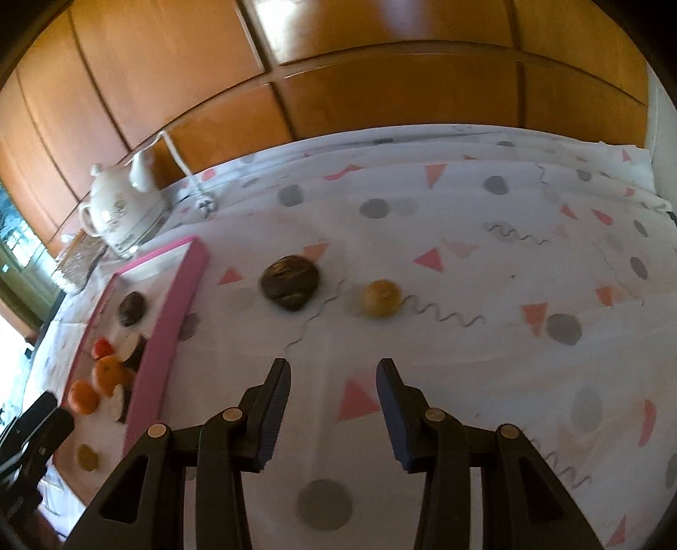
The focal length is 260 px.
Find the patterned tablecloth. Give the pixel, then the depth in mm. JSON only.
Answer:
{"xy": [465, 262], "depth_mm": 186}

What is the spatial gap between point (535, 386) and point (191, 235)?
1.220 feet

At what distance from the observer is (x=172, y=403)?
0.164 meters

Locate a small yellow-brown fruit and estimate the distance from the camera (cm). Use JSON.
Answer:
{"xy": [381, 298], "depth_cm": 16.1}

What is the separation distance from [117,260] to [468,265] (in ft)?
1.953

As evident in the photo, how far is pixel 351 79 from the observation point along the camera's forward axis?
0.284 meters

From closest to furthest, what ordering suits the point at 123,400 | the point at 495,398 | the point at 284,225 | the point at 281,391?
the point at 281,391
the point at 495,398
the point at 123,400
the point at 284,225

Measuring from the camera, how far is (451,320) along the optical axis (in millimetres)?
160

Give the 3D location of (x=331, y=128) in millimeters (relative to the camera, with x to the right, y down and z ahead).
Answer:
(-2, -267, 355)

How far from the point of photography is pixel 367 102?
0.311 metres

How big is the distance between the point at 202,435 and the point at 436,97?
44.5cm

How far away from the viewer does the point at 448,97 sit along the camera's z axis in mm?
276

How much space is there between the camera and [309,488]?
0.114 m

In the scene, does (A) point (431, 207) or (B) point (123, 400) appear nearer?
(B) point (123, 400)

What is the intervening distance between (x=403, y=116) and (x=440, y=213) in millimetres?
217

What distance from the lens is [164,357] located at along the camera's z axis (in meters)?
0.179

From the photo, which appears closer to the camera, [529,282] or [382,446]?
[382,446]

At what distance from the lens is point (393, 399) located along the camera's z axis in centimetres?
8.8

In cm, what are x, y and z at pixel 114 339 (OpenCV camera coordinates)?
(-26.9, 5.4, 23.4)

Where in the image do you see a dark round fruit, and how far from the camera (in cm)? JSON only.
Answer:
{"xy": [290, 282], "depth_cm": 18.7}
